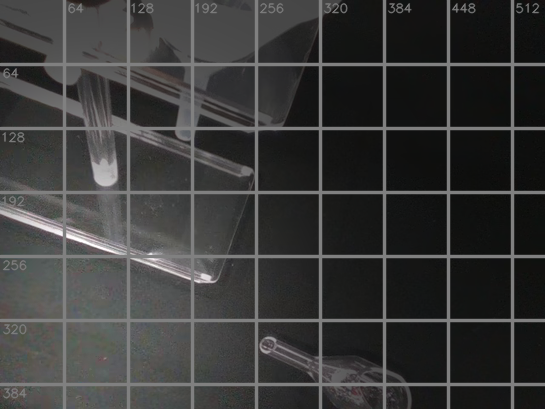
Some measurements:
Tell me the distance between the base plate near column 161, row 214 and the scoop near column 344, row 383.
approximately 17.2 cm
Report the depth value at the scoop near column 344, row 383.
approximately 34.6 cm
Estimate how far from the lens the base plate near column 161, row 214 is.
approximately 37.3 cm
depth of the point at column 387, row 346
approximately 37.3 cm
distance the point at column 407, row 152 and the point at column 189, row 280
approximately 21.7 cm
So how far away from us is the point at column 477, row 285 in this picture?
approximately 41.0 cm
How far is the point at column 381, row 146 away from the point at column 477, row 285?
approximately 13.7 cm
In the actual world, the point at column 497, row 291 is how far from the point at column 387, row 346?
approximately 10.7 cm
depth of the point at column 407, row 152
approximately 44.7 cm
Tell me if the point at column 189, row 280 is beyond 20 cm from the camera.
yep
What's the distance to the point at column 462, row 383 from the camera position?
approximately 37.5 cm
